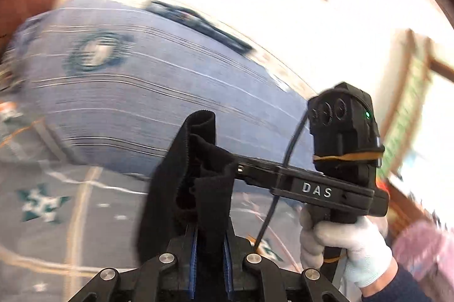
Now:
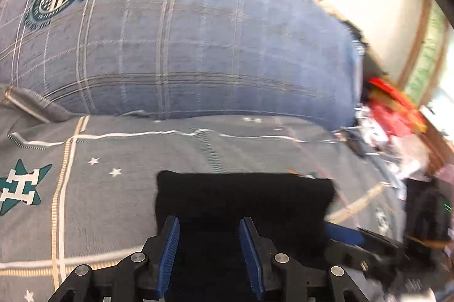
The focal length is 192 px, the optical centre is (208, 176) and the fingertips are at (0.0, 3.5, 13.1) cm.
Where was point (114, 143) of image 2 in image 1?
[118, 195]
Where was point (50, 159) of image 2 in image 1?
[67, 192]
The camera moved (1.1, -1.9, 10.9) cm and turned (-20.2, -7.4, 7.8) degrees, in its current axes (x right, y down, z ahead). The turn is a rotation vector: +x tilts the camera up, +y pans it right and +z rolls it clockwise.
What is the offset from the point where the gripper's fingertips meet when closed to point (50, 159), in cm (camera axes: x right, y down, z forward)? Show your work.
Match in image 1: (67, 192)
Lens distortion: too large to triangulate
Depth by eye ≈ 22.0 cm
Right of the camera ≈ -24.3 cm
Down from the camera ≈ -2.7 cm
Offset = (right, down, depth) − fingertips = (-24.3, -2.7, 22.0) − (0.0, 3.5, 13.1) = (-24.3, -6.2, 8.9) cm
Between the fingers? no
